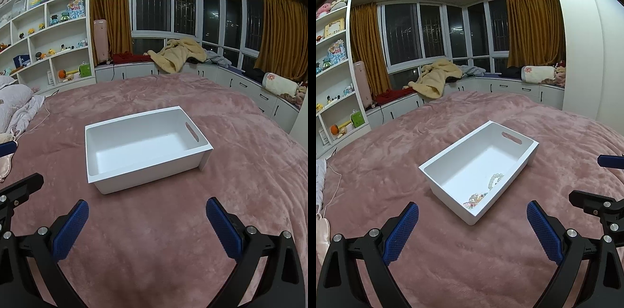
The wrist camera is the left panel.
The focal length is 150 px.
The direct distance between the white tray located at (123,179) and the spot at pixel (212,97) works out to 61.3 centimetres.
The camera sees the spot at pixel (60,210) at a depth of 30.1 centimetres.
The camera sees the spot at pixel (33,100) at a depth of 76.7 centimetres.
